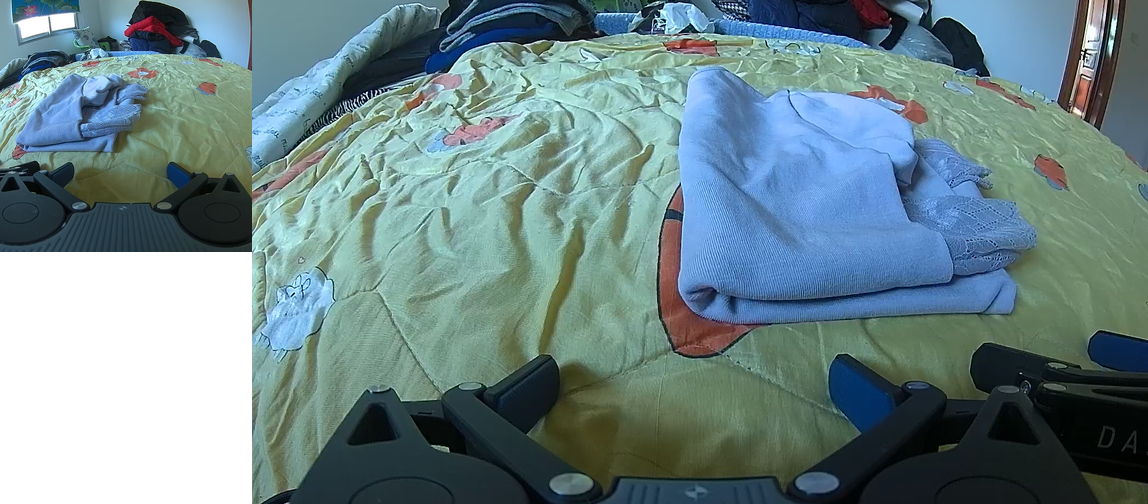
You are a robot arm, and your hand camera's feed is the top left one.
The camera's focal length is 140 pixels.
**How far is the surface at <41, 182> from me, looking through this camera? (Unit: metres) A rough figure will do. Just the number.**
0.07

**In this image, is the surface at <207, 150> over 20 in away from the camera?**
No

